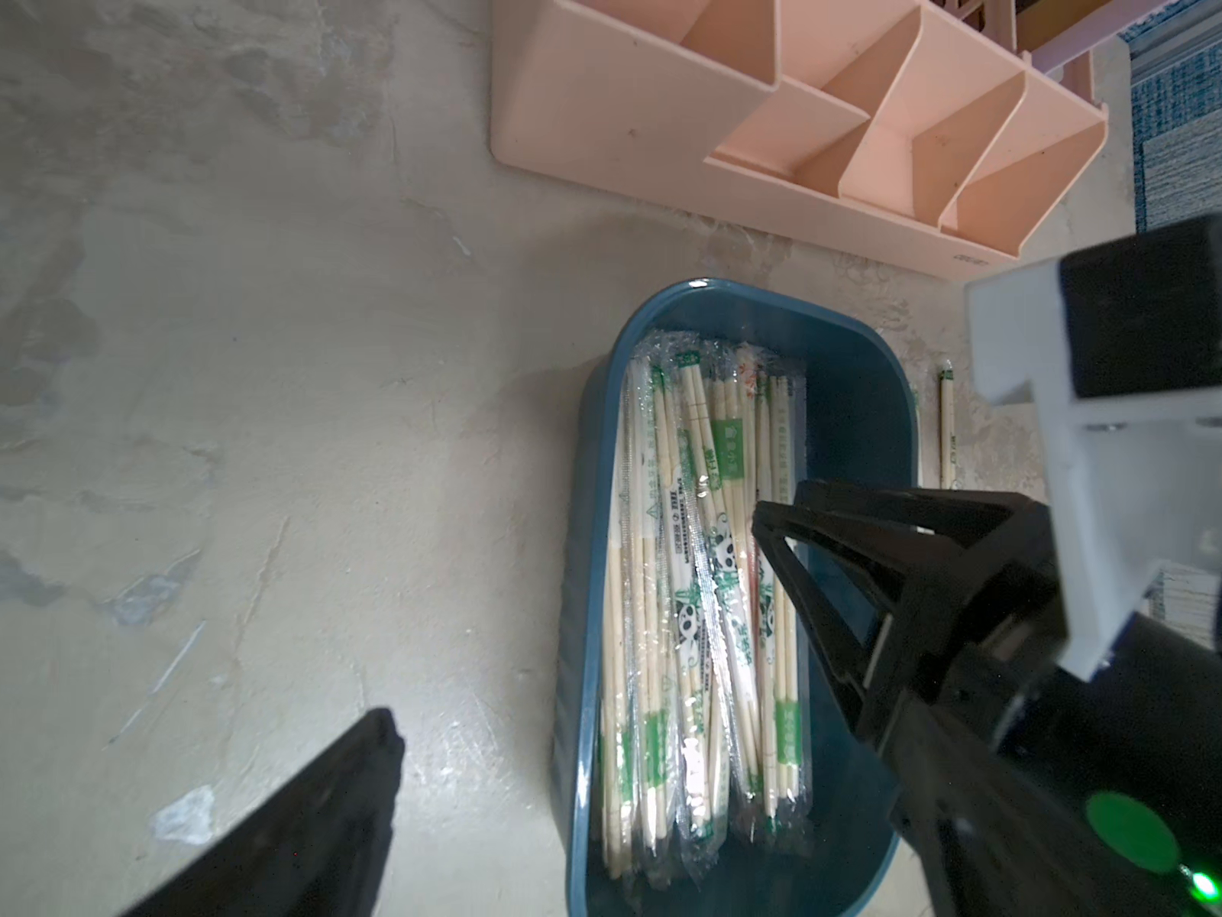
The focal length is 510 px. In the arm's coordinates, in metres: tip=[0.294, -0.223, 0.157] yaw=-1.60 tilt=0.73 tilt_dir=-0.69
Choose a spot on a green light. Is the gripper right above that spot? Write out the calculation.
Green light: pixel (1204, 886)
Spot straight below the gripper: (502, 600)
Offset right in the picture: about 0.107 m
Offset up in the picture: about -0.035 m
Picture right, in the arm's axes = (cos(yaw), sin(yaw)) = (cos(-1.60), sin(-1.60)) = (-0.029, -1.000)
Picture up, in the arm's axes = (-sin(yaw), cos(yaw)) = (1.000, -0.029)
Move = offset right * picture right + offset up * picture up = 0.107 * (-0.029, -1.000) + (-0.035) * (1.000, -0.029) = (-0.038, -0.106) m
New position = tip + move = (0.294, -0.223) + (-0.038, -0.106) = (0.256, -0.329) m
Distance to move = sqrt((-0.038)^2 + (-0.106)^2) = 0.113 m
Lined up (within 0.02 m)? 0.113 >= 0.02, so no
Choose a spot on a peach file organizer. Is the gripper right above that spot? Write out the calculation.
Peach file organizer: pixel (847, 125)
Spot straight below the gripper: (502, 600)
Offset right in the picture: about 0.137 m
Offset up in the picture: about 0.201 m
Picture right, in the arm's axes = (cos(yaw), sin(yaw)) = (cos(-1.60), sin(-1.60)) = (-0.029, -1.000)
Picture up, in the arm's axes = (-sin(yaw), cos(yaw)) = (1.000, -0.029)
Move = offset right * picture right + offset up * picture up = 0.137 * (-0.029, -1.000) + 0.201 * (1.000, -0.029) = (0.197, -0.143) m
New position = tip + move = (0.294, -0.223) + (0.197, -0.143) = (0.491, -0.366) m
Distance to move = sqrt(0.197^2 + (-0.143)^2) = 0.243 m
Lined up (within 0.02 m)? 0.243 >= 0.02, so no
